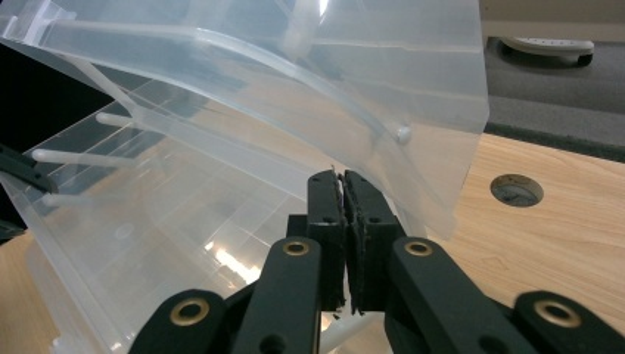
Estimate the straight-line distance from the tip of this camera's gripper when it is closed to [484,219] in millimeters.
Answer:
277

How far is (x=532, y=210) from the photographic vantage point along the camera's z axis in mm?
323

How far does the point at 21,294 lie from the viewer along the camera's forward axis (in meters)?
0.393

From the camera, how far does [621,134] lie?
1126mm

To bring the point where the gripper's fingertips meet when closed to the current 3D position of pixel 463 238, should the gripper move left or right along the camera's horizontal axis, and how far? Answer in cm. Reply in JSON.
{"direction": "right", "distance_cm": 14.2}

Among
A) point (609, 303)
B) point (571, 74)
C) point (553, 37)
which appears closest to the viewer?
point (609, 303)

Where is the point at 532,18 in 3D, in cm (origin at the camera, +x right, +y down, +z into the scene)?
(75.2, -53.8, 108.1)

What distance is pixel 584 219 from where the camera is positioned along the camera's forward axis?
0.998 feet

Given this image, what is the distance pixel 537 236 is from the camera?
0.301 meters

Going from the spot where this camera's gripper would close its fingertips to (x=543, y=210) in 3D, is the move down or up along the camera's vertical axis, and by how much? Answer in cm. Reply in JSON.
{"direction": "down", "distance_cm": 2.7}

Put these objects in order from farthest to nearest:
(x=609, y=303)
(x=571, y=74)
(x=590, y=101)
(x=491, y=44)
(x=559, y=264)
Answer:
1. (x=491, y=44)
2. (x=571, y=74)
3. (x=590, y=101)
4. (x=559, y=264)
5. (x=609, y=303)

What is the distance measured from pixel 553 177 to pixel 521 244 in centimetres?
10.2

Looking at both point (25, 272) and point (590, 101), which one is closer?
point (25, 272)

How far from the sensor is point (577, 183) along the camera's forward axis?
1.099 ft

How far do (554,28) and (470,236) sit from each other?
113.3cm

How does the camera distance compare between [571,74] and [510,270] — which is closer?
[510,270]

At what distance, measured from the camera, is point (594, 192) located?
12.70 inches

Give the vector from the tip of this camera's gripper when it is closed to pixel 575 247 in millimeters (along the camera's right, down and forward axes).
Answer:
(229, 57, 174)

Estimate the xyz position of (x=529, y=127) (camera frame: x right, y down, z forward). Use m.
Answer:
(0.861, -0.194, 1.256)

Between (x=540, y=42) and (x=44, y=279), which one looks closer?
(x=44, y=279)

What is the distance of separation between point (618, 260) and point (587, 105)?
1348mm

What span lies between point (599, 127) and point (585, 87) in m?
0.275

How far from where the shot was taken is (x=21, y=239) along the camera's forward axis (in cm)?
47.5

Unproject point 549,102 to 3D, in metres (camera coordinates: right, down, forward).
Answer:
(0.993, -0.310, 1.331)

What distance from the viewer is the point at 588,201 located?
317 millimetres

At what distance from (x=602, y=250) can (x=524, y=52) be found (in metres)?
1.759

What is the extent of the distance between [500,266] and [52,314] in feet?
1.545
